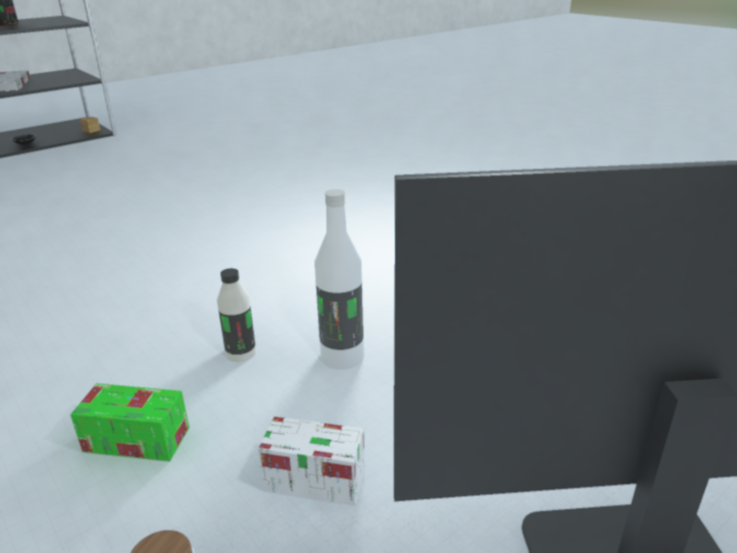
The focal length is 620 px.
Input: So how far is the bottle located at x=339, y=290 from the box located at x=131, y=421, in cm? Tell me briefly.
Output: Best guess: 35 centimetres.
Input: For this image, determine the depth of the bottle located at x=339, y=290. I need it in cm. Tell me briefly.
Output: 97 centimetres or so.
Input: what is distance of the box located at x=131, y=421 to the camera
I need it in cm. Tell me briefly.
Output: 84 centimetres from the camera.
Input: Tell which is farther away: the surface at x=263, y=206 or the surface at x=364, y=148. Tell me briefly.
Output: The surface at x=364, y=148 is more distant.
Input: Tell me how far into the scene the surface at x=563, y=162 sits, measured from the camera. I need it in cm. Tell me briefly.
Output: 192 centimetres from the camera.
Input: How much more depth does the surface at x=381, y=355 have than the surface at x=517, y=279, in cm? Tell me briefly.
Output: My estimate is 57 centimetres.
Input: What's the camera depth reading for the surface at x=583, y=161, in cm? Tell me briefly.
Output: Estimated at 193 centimetres.
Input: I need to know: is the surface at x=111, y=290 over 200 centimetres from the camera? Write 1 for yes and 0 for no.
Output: 0
